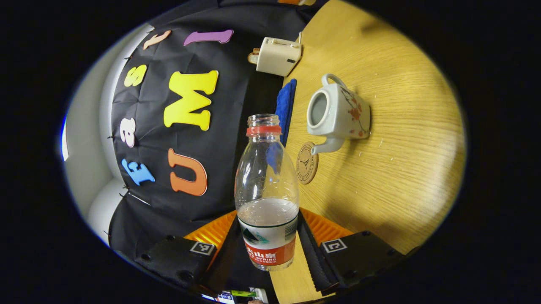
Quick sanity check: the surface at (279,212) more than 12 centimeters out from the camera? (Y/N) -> N
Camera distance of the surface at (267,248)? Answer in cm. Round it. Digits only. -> 9
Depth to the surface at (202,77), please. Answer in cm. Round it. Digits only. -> 50
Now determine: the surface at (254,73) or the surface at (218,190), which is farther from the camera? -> surface at (218,190)
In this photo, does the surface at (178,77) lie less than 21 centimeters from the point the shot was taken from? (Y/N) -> N
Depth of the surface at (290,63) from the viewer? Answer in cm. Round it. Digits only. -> 37
